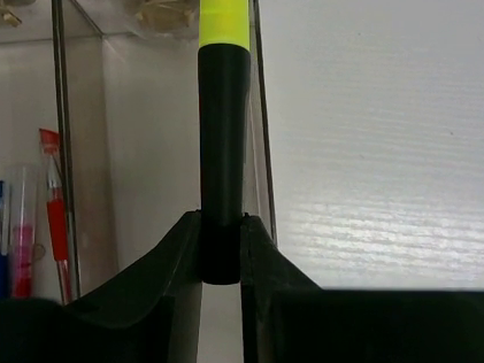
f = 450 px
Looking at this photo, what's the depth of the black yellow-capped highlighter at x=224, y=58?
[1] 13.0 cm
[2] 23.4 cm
[1]

